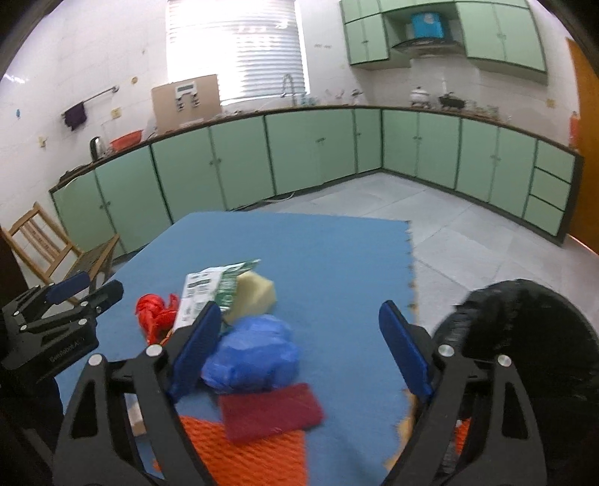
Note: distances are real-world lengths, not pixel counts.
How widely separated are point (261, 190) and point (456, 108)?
6.335 feet

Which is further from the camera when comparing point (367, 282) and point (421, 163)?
point (421, 163)

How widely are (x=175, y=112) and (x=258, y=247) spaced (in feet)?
5.173

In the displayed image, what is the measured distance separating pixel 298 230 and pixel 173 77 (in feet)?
6.536

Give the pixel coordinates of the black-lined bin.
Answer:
(524,337)

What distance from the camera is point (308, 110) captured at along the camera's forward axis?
5.324 ft

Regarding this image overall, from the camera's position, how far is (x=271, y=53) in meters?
1.640

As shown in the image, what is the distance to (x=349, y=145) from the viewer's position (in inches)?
77.70

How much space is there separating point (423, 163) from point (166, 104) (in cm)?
225.2

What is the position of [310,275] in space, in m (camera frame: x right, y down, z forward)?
(0.013, 0.043, 0.320)

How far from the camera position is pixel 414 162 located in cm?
194.0

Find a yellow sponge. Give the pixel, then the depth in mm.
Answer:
[254, 295], 252 mm

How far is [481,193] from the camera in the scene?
144.1cm

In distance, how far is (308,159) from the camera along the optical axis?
71.90 inches

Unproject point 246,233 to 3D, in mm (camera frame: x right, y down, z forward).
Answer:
(-106, -22, 441)

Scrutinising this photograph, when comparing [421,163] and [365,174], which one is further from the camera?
[365,174]

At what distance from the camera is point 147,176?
4.023 ft

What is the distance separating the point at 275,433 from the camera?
0.129 meters

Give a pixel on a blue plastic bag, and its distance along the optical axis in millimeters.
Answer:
[254,351], 167 millimeters

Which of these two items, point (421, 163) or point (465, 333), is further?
point (421, 163)
